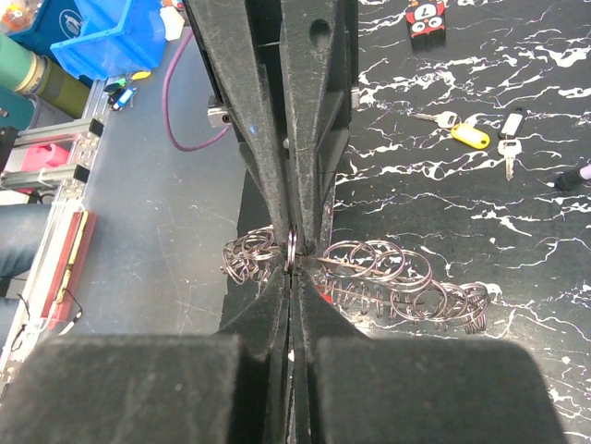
1. Along the viewing direction, how far away is the spot at (372, 248)? Answer in a sentence.
The camera is 17.9 inches from the spot at (372, 248).
2. Does the spot at (532, 247) appear closer to the camera than the spot at (416, 42) in this picture? (Y/N)
Y
3. What's farther from the viewpoint: the spot at (477, 129) or the spot at (363, 97)? Tell me briefly.
The spot at (363, 97), I'd say.
4. Which has the larger distance to the camera, the spot at (465, 234) or the spot at (383, 56)? Answer in a sentence.
That would be the spot at (383, 56).
5. Checking: how far is the spot at (363, 97) from the spot at (477, 129)? Tell me briefly.
Roughly 6.7 inches in a straight line.
